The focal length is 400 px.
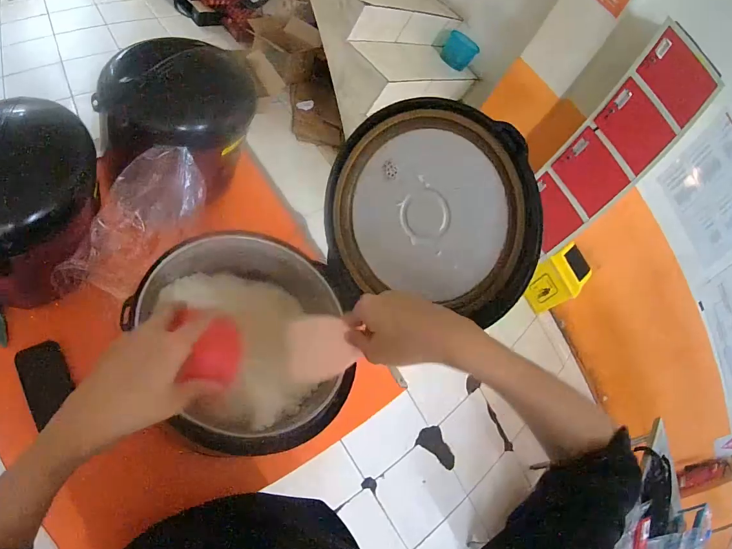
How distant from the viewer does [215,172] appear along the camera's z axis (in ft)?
1.894

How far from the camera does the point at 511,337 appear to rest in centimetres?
271.5

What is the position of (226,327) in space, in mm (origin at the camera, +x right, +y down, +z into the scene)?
(-128, 51, 354)

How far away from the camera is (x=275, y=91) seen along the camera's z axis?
6.750 ft

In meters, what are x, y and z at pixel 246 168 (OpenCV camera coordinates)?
(-0.240, -0.219, 0.768)

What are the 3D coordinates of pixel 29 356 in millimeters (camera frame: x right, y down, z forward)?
(-471, 134, 411)

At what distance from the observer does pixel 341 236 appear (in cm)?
49.4

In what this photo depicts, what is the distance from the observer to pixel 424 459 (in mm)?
1628

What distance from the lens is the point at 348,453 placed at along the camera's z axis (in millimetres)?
1437

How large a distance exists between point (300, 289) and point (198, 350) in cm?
20.4

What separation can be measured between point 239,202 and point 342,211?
302 millimetres

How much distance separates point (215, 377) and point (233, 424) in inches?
3.50

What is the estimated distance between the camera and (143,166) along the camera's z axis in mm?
457

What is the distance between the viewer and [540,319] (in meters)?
2.476

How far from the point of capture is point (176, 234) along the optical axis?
49.9 cm
